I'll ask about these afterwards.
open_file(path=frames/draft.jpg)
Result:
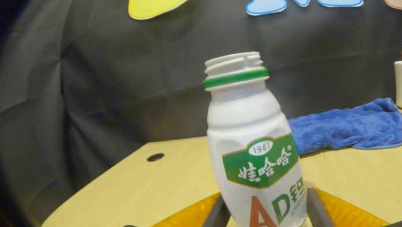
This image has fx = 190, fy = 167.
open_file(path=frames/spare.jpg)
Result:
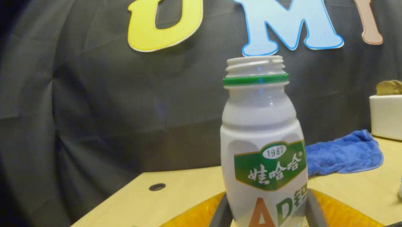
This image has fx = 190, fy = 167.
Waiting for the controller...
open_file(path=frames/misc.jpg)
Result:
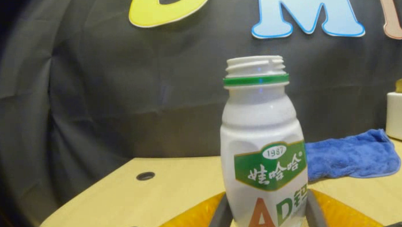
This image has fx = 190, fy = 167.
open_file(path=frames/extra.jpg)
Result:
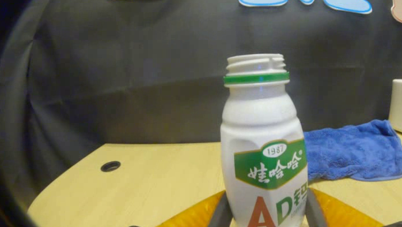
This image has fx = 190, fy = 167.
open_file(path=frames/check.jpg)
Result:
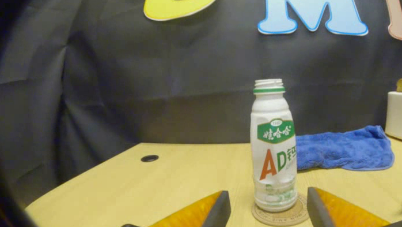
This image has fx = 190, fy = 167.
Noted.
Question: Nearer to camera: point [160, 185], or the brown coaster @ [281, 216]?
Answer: the brown coaster @ [281, 216]

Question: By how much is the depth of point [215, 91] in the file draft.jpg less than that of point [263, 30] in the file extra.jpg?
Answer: 24.8 cm

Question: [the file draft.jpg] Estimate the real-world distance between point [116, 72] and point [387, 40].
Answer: about 92.1 cm

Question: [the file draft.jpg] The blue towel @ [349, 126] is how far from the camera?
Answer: about 29.4 cm

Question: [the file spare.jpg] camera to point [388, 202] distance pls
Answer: about 13.6 cm

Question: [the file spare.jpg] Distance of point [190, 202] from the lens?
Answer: about 38.9 cm

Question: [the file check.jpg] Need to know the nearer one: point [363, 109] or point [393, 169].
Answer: point [393, 169]

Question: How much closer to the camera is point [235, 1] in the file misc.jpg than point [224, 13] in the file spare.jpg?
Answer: 9.5 cm

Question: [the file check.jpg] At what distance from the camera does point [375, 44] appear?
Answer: about 32.9 cm

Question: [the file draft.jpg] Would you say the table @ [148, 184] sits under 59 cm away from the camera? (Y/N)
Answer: Y

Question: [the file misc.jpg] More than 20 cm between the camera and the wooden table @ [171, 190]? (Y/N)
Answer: Y

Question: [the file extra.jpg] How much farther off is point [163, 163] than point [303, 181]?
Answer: about 30.8 cm

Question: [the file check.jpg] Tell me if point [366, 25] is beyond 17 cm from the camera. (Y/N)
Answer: Y

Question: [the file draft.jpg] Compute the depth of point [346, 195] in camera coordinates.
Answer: about 16.0 cm

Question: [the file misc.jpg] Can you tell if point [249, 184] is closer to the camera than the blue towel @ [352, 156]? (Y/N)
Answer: Y

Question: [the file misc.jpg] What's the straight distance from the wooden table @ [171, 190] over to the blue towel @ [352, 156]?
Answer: about 42.0 cm

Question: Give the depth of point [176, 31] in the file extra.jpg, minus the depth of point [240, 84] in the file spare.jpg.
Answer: 30.6 cm

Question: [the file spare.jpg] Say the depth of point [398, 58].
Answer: about 37.0 cm

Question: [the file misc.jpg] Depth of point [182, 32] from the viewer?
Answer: about 47.7 cm

